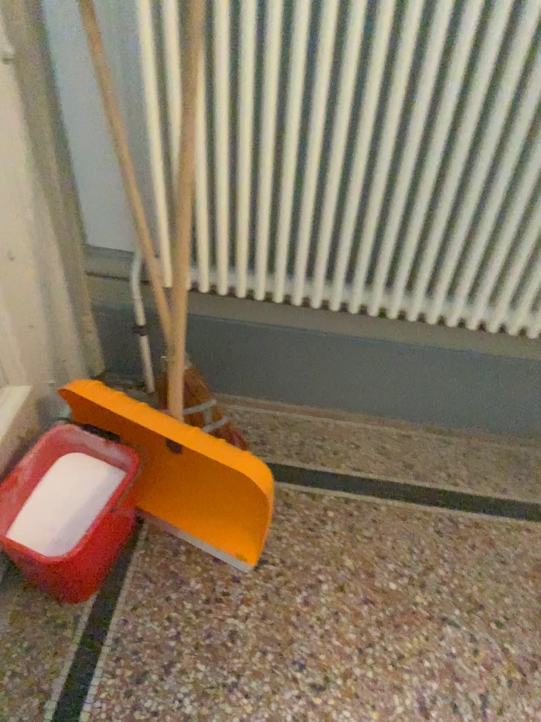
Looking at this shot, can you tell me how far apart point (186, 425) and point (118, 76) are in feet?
2.44

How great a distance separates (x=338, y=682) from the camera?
1240mm

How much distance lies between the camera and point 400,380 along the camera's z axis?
1.65 m

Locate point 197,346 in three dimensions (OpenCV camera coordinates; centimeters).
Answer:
(-20, -2, 168)

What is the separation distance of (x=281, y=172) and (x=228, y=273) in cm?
28

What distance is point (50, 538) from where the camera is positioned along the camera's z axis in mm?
1290

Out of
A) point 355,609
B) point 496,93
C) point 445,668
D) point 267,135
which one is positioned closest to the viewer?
point 496,93

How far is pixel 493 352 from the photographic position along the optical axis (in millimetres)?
1519

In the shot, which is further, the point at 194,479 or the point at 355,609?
the point at 194,479

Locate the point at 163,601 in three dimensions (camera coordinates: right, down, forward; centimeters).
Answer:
(-24, 56, 135)

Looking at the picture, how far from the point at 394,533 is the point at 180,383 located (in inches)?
26.0

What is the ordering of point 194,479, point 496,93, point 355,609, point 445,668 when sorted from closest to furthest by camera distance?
point 496,93 < point 445,668 < point 355,609 < point 194,479

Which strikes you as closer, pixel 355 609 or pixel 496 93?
pixel 496 93

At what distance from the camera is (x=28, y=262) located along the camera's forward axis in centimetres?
131

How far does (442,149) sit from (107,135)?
726 millimetres

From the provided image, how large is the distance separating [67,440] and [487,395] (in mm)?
1092

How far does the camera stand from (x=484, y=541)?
4.85ft

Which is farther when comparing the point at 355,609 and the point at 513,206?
the point at 355,609

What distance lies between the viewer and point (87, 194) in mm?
1448

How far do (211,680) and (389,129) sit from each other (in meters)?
1.15

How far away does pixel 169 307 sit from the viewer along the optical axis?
46.3 inches

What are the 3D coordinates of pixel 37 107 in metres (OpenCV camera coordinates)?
(-0.48, -0.51, 1.23)

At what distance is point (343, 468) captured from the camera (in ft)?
5.32
